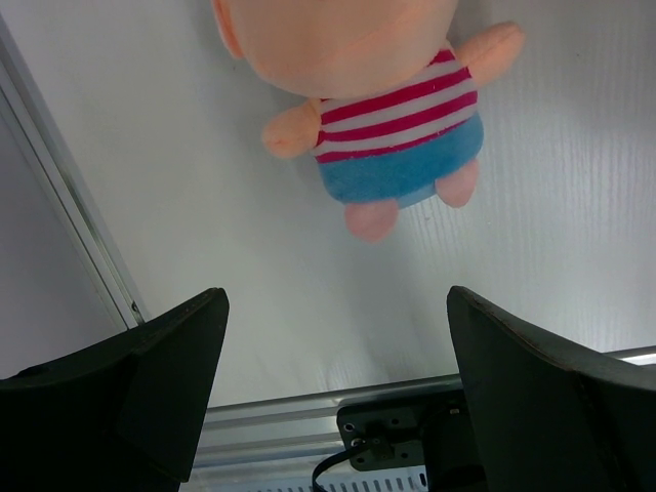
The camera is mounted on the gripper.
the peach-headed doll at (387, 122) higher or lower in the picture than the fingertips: Higher.
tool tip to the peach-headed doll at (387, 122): 8.9 cm.
